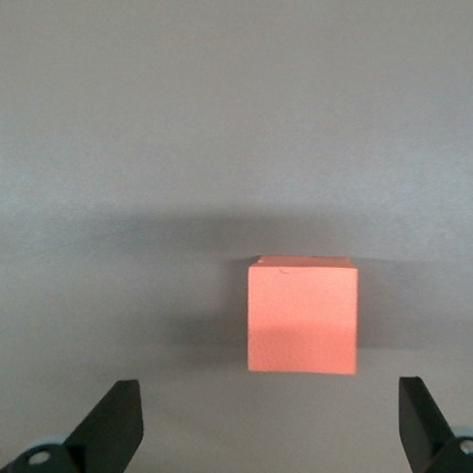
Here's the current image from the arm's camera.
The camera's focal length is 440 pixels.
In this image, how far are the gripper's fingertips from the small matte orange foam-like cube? 82 mm
